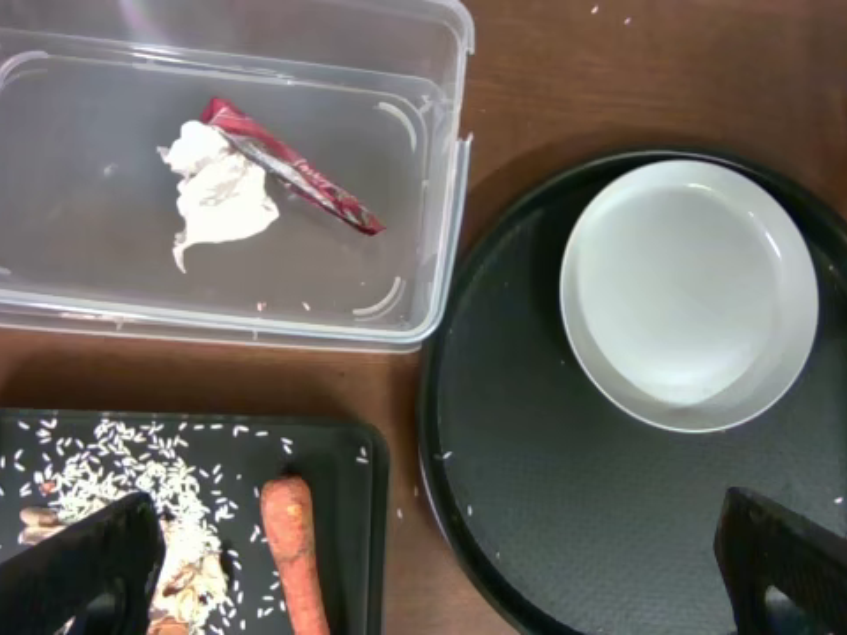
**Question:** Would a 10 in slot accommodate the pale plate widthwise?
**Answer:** Yep

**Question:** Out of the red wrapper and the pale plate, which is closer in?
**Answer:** The red wrapper

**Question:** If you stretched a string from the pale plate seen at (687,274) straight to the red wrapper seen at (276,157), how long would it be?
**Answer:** 11.4 in

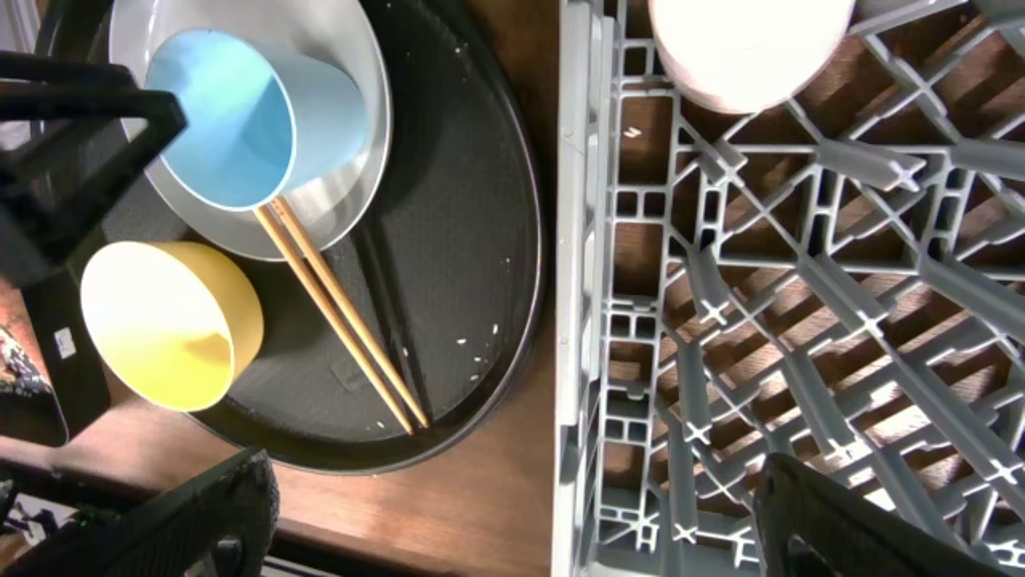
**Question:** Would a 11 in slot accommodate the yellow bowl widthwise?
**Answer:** Yep

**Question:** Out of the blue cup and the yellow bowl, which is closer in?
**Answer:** The blue cup

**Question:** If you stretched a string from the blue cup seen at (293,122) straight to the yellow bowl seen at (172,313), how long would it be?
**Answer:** 9.8 in

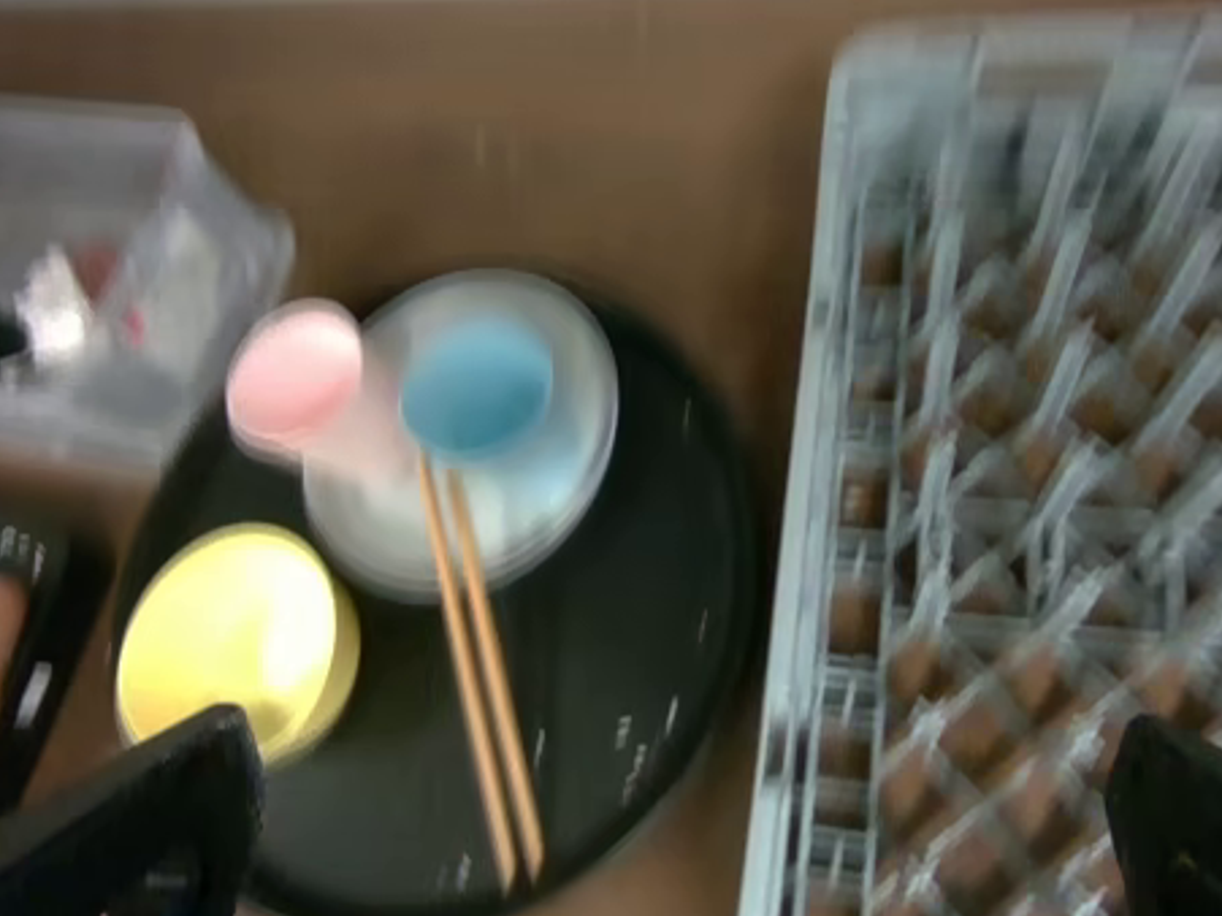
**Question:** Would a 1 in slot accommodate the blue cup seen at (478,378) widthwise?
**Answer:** Nope

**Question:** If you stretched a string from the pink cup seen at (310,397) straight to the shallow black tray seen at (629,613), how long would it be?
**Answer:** 7.7 in

